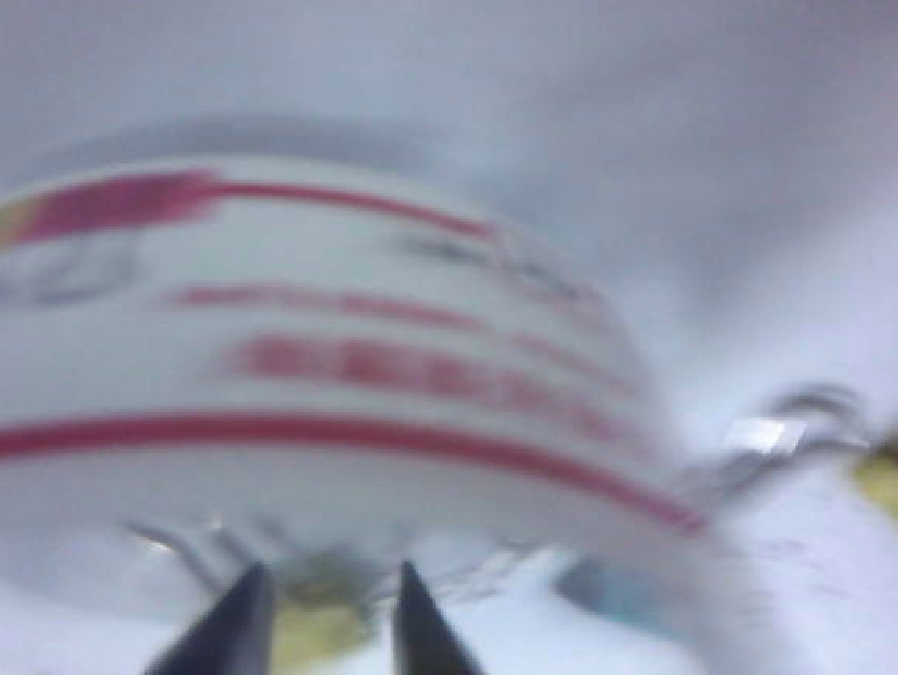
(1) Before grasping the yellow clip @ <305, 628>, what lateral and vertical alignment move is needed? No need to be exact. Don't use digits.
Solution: One centimetre to the left; three centimetres down
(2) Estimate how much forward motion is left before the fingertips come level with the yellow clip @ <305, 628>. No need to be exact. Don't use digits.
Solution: One centimetre
